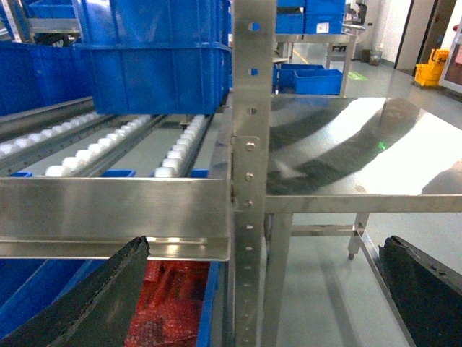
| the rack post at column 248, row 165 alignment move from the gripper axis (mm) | right 5, then down 119 |
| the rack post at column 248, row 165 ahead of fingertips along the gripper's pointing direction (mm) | 290 |
